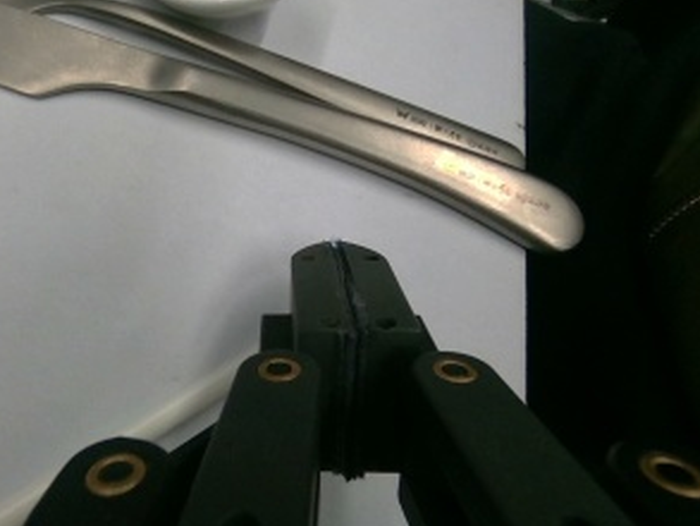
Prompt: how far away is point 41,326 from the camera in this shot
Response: 10.1cm

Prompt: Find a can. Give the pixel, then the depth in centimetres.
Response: not in frame

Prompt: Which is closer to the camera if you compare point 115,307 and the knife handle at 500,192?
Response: point 115,307

